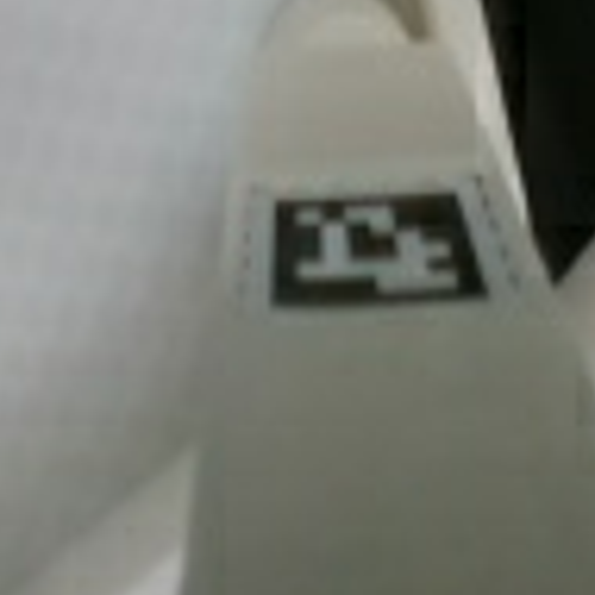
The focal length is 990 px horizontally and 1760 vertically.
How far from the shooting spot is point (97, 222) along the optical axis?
0.18 metres

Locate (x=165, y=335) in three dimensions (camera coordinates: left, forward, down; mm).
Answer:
(25, 187, 4)

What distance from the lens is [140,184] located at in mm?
182

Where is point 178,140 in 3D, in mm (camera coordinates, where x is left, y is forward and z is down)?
(22, 181, -16)

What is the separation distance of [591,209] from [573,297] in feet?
0.04

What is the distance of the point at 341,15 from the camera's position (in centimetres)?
17.2

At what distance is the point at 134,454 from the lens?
0.19 metres

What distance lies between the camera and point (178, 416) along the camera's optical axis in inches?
7.50

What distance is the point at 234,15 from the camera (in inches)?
6.99

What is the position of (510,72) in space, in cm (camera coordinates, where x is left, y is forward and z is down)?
(-4.0, 18.4, -2.4)

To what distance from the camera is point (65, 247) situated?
184 mm

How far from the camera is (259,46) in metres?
0.18

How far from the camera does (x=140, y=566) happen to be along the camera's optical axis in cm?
18.4

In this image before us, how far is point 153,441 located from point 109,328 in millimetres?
15
